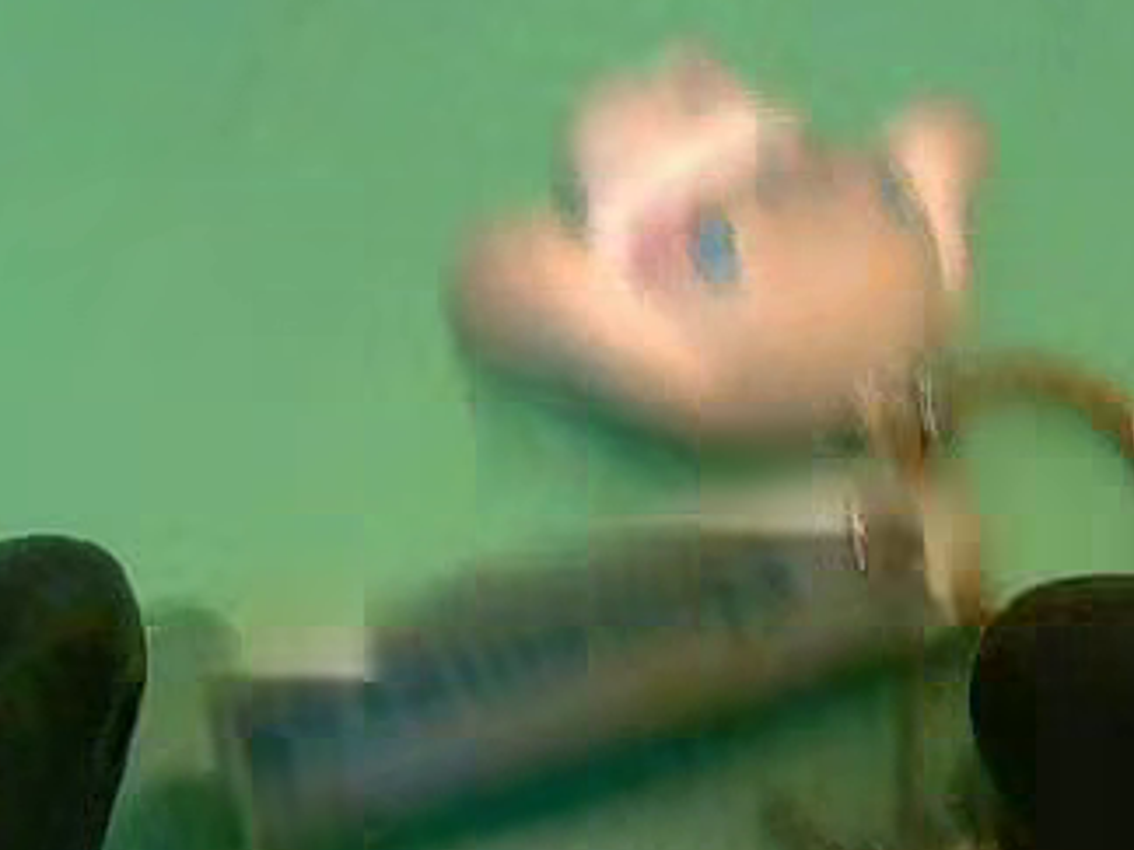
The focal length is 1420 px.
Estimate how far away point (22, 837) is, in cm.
7.8
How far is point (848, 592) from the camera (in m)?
0.10
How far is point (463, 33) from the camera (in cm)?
15.4
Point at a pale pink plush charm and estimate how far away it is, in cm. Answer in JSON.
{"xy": [750, 281], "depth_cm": 10.1}
